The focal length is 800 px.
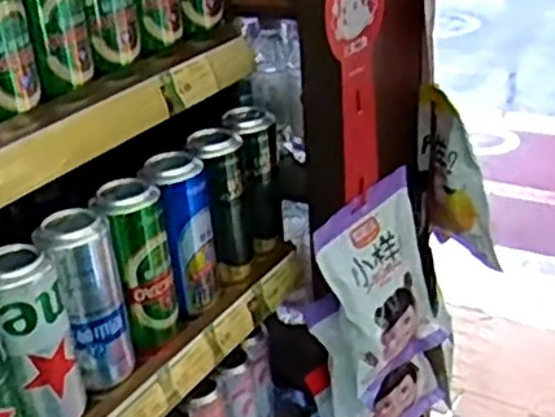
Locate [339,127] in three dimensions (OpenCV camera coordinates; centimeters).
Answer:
(6.4, -8.4, 84.7)

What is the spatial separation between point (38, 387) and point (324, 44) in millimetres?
421

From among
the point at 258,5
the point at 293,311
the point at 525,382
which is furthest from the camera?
the point at 525,382

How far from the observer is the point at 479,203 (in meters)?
0.972

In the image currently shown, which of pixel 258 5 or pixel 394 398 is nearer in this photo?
pixel 258 5

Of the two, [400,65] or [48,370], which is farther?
[400,65]

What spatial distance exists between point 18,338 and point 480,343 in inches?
75.57

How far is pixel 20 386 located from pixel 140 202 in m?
0.185

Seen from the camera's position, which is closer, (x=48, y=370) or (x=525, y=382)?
(x=48, y=370)

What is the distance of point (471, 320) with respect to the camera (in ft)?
8.141

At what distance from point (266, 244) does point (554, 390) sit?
1.558 metres

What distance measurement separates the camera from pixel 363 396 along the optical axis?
0.932 meters

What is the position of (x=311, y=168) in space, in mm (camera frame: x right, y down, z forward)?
(38, -45, 902)

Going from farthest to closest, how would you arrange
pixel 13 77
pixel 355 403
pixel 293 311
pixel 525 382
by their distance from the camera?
pixel 525 382
pixel 293 311
pixel 355 403
pixel 13 77

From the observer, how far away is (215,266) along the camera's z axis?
0.822 m

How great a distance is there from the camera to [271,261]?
36.04 inches

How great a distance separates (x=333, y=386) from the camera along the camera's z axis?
3.097ft

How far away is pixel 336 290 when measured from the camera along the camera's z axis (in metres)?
0.872

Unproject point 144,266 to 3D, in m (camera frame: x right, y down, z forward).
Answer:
(-0.122, 0.053, 0.733)

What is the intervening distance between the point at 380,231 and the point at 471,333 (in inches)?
62.41

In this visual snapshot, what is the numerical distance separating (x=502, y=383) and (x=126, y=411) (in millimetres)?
1693

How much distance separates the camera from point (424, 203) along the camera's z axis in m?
1.074

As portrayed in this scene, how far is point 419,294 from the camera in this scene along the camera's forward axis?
38.21 inches
